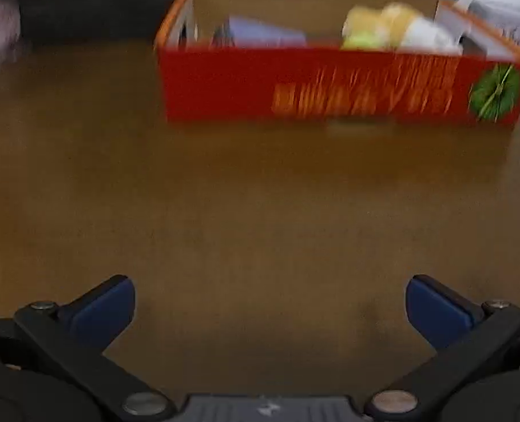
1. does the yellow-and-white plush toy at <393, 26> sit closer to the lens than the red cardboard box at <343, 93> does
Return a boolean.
false
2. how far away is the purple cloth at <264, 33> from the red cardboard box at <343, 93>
195 mm
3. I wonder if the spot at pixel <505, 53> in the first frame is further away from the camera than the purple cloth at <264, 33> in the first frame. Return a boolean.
false
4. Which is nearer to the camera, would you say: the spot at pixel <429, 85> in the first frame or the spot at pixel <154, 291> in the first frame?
the spot at pixel <154, 291> in the first frame
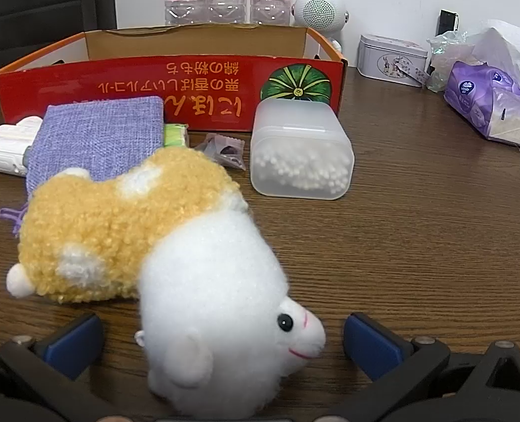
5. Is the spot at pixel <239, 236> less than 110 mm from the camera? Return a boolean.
false
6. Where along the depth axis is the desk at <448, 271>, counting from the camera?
197 mm
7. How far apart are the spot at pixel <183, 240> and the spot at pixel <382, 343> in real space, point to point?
76 mm
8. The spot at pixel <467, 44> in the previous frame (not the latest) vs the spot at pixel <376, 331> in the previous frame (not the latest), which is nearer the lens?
the spot at pixel <376, 331> in the previous frame (not the latest)
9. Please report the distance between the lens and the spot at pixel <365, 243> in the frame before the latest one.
246 mm
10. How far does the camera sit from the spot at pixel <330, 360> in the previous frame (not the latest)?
189 mm
